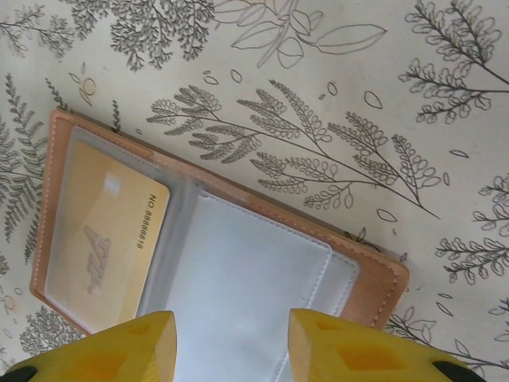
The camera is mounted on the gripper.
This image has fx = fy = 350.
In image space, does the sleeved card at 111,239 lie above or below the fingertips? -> above
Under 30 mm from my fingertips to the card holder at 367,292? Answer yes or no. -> no
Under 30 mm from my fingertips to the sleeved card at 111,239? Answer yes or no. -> no
